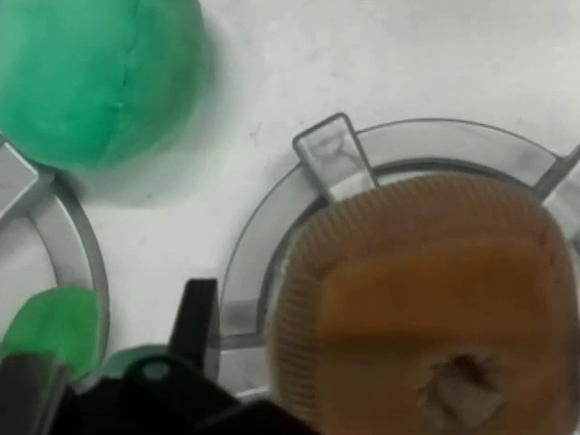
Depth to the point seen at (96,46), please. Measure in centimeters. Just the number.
17.7
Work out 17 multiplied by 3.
It's 51.
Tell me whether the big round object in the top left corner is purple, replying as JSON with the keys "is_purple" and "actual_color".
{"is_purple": false, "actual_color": "green"}
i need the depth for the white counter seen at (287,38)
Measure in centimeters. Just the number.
22.9
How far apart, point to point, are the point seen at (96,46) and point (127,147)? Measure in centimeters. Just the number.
3.0
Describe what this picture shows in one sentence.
A close view from above shows a black gripper over a white surface, with a brown and orange object with ridged edges on a gray ring-shaped stand, rounded green objects, and part of another gray ring at the left.
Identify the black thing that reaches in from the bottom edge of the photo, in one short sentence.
It is part of the robot's or hand-held gripper.
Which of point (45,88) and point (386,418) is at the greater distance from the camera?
point (45,88)
